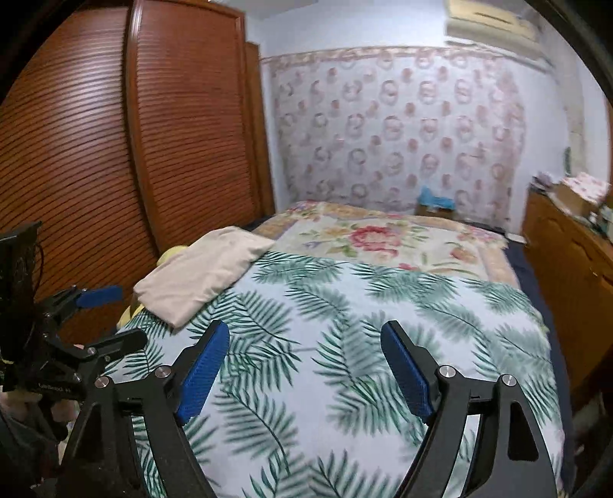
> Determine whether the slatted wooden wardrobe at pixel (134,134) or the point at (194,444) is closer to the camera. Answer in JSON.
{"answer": "point at (194,444)"}
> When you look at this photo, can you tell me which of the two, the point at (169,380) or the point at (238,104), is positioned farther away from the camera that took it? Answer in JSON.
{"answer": "point at (238,104)"}
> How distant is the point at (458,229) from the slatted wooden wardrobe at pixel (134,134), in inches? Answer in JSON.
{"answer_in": 62.8}
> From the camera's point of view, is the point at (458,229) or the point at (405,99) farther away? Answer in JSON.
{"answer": "point at (405,99)"}
